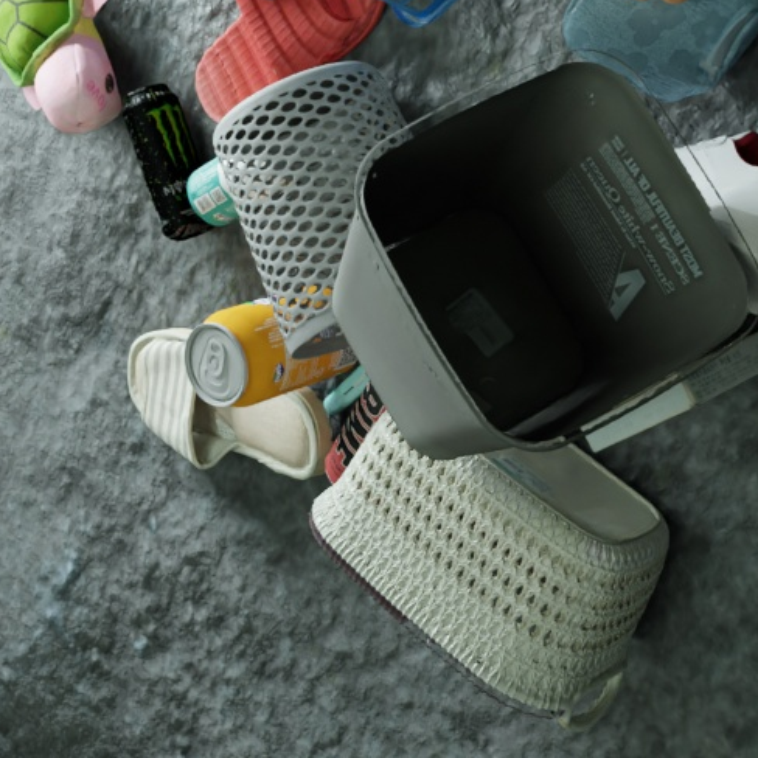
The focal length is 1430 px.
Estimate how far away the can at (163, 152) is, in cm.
127.4
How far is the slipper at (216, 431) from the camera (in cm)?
127.2
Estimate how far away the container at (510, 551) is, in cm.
102.3
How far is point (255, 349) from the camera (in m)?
1.12
